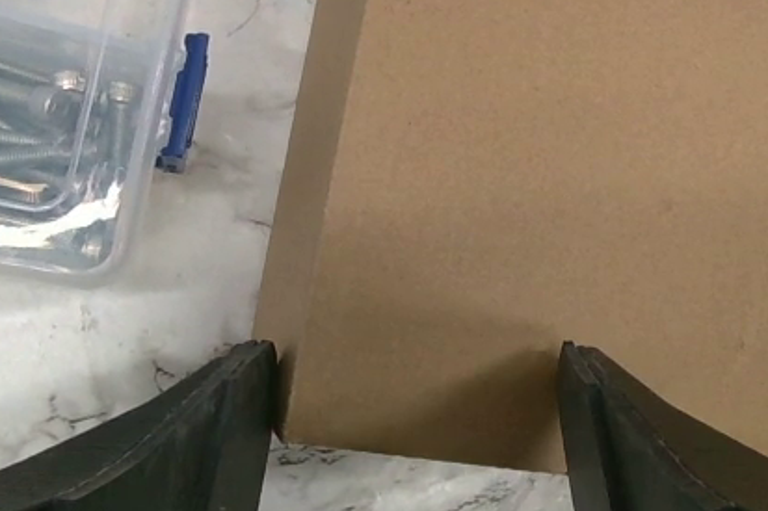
**Can you say whether the blue latch must move left to come in line with the gripper, which is not moving?**
No

**quick one: does the blue latch move right or left to get to the cardboard at 657,90?**
Right

**If the gripper moves 10 cm straight forward, do its fingertips undershoot the position level with the cardboard at 657,90?**
No

